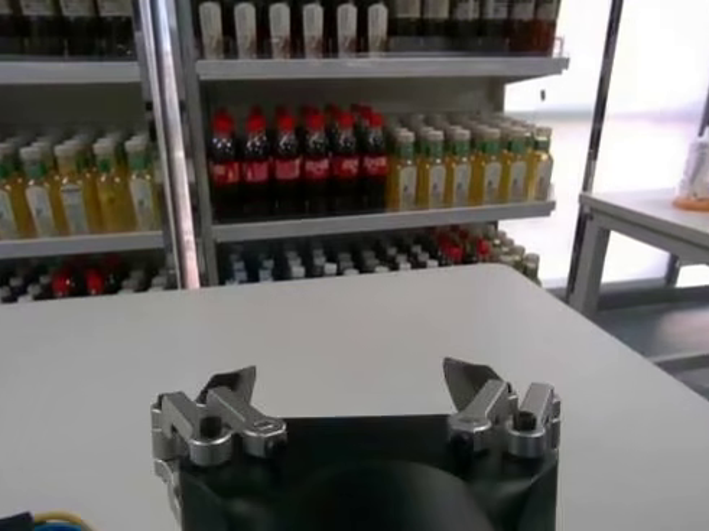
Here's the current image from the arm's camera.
Question: Looking at this photo, what's the depth of the point at 568,443? Use inches.
Answer: 13.7 in.

Question: Where along the depth axis is the point at 85,132, counting from the camera? Use inches.
Answer: 46.6 in.

Question: Let me know the depth of the point at 347,413. Use inches.
Answer: 14.9 in.

